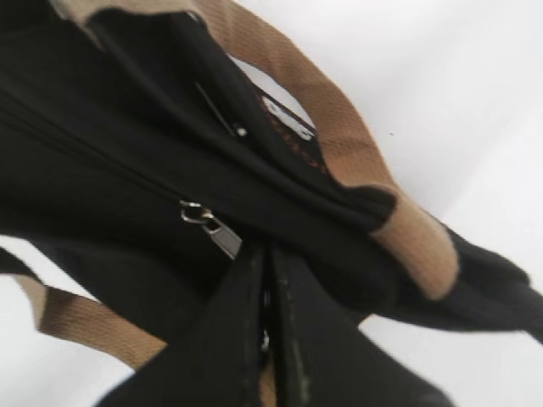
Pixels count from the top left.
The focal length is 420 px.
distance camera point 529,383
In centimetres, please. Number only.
28.9
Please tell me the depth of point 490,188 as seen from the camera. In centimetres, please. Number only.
28.3
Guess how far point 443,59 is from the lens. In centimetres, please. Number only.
28.1
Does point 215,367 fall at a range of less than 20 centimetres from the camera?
yes
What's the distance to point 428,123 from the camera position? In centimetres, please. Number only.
28.4
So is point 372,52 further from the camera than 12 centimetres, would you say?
yes
